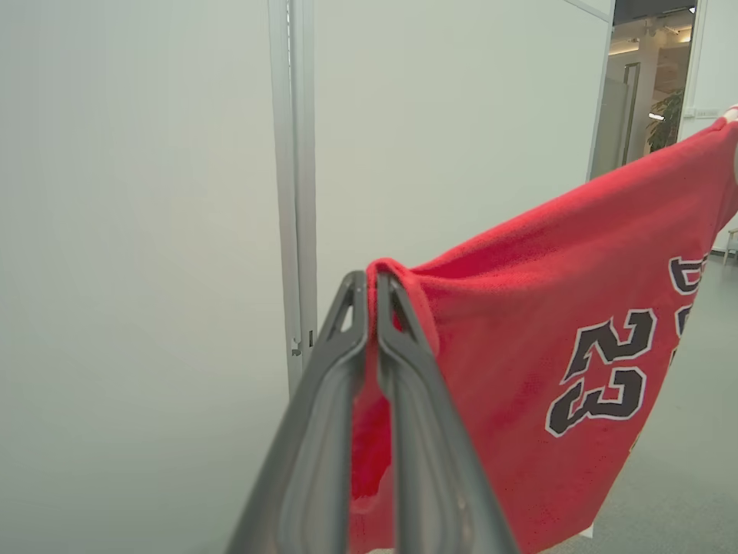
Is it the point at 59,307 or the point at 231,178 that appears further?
the point at 231,178

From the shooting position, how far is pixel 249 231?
579 mm

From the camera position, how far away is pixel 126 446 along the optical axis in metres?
0.526

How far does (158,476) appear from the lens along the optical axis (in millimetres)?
564

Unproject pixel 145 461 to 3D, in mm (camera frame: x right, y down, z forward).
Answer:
(-335, 277, 547)

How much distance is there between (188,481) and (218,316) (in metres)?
0.276

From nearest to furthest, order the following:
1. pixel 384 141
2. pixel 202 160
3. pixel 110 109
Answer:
pixel 110 109 → pixel 202 160 → pixel 384 141

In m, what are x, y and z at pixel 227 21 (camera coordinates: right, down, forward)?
(-0.194, -0.352, 0.491)

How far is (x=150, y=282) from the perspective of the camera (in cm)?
50.6

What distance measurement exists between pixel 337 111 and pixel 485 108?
0.389 meters

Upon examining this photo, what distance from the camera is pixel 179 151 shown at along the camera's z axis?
19.44 inches

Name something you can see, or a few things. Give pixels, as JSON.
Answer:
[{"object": "red jersey", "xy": [554, 322]}]

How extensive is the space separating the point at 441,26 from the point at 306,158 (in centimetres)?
39.0

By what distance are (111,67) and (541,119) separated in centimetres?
94.7

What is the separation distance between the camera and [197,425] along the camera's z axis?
588 millimetres

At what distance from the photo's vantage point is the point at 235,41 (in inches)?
19.80

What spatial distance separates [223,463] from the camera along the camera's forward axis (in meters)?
0.629

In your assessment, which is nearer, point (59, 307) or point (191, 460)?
point (59, 307)
